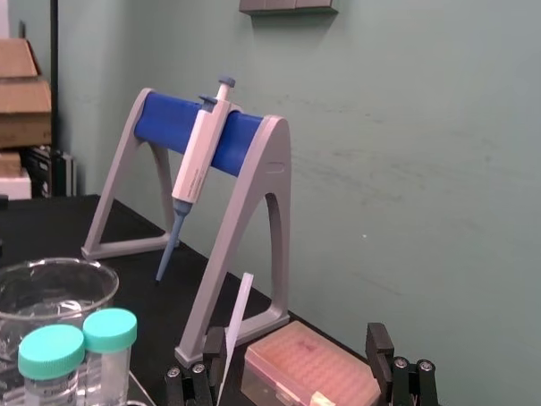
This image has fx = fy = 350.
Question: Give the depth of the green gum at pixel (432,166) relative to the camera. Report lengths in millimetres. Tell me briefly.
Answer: I can't spot any green gum.

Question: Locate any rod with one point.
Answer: (240,301)

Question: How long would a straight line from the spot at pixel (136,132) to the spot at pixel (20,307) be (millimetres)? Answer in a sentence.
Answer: The direct distance between the spot at pixel (136,132) and the spot at pixel (20,307) works out to 314 millimetres.

